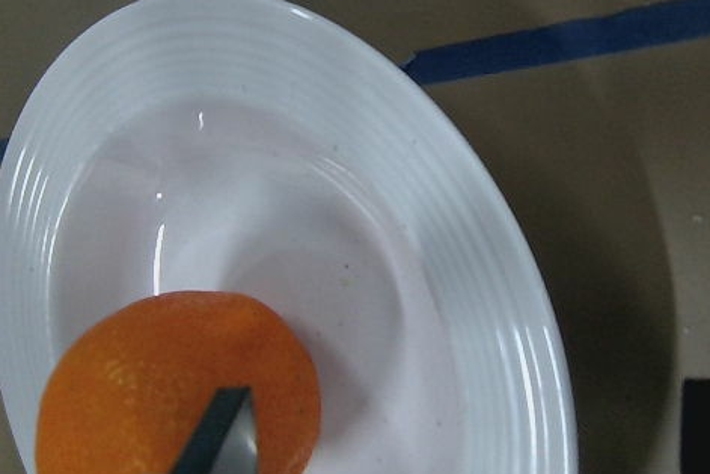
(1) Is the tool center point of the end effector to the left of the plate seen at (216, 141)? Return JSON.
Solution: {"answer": false}
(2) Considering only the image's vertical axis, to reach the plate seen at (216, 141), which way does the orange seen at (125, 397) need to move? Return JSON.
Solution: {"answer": "up"}
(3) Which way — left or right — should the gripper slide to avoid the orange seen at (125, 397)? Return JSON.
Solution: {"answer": "right"}
